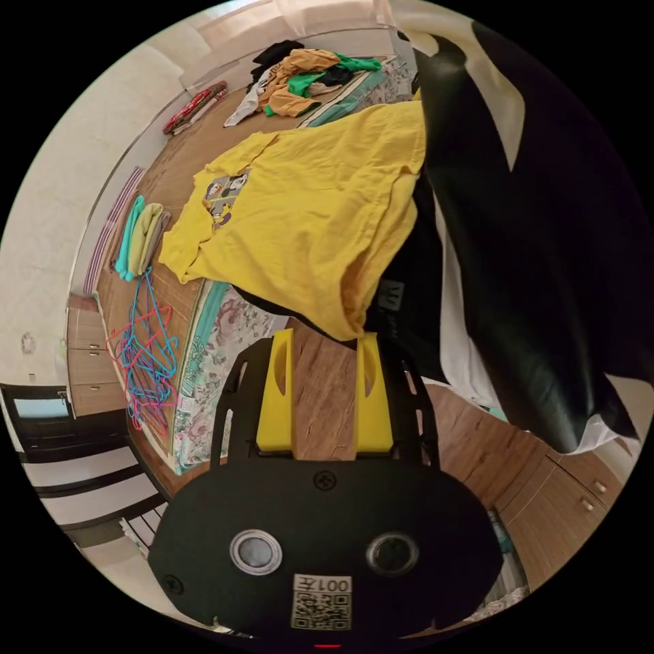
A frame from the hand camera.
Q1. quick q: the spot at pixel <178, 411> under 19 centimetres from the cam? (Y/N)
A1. N

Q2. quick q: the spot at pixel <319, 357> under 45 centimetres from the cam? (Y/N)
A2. N

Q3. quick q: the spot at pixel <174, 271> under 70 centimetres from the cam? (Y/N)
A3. Y

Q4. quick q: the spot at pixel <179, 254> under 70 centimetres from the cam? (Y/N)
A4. Y

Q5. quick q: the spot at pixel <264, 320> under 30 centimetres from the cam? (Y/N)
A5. N

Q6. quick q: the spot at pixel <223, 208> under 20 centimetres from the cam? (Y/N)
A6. N

